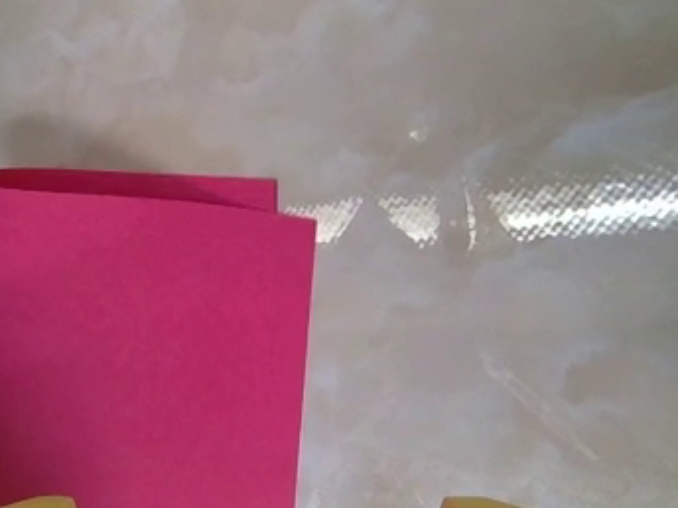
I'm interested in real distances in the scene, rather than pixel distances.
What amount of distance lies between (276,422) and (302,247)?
0.04 meters

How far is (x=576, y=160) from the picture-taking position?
0.410ft

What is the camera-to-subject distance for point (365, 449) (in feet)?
0.49

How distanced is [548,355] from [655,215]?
0.03 meters

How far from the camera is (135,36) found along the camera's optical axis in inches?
6.65

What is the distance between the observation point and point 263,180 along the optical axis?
155 mm

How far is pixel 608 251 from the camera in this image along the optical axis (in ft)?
0.41

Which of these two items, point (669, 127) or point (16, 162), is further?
point (16, 162)

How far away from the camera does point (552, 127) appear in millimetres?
126

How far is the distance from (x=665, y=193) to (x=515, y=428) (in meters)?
0.04

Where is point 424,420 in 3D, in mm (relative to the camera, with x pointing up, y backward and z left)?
(-30, -143, -15)

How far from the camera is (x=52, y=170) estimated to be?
17.7 cm

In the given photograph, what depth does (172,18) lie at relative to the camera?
0.16 m

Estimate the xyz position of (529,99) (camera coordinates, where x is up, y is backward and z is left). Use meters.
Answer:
(0.025, -0.127, -0.030)

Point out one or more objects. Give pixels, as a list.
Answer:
- paper (136, 390)

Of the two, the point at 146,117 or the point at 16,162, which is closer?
the point at 146,117

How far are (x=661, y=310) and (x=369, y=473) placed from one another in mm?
61

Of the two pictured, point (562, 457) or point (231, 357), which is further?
point (231, 357)
